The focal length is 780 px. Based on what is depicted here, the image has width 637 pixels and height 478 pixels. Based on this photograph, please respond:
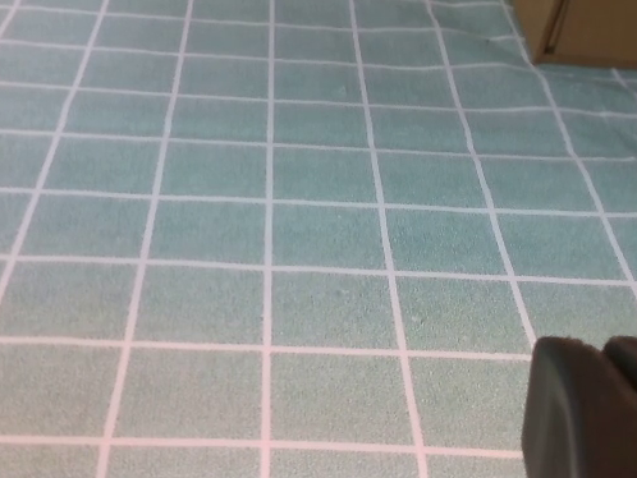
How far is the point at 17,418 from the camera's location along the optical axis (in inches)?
9.14

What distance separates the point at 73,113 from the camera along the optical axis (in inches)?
13.71

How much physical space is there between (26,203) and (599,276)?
0.726ft

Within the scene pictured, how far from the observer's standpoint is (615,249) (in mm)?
309

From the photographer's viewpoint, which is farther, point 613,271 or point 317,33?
point 317,33

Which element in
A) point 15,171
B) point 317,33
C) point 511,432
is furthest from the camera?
point 317,33

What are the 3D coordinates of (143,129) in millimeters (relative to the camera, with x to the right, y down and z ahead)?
(-77, -49, 343)

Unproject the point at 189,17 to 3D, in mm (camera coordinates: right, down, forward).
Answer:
(-70, -121, 421)

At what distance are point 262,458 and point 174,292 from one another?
0.239 feet

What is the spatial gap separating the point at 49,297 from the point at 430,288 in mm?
135

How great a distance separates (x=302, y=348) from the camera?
10.23 inches

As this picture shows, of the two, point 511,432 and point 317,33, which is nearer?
point 511,432

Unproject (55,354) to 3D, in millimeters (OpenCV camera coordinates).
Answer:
(-84, 37, 250)

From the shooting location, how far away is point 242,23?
421 millimetres

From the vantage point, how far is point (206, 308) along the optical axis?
10.61 inches

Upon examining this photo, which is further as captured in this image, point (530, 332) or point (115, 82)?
point (115, 82)

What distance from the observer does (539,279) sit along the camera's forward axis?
29.4 centimetres

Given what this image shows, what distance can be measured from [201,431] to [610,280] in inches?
6.42

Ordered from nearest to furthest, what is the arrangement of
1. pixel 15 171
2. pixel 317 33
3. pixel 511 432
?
pixel 511 432, pixel 15 171, pixel 317 33

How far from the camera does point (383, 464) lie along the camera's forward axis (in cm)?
23.1

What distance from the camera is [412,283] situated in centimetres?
28.7

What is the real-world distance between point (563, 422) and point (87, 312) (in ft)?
0.65

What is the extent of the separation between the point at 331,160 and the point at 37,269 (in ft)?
0.43
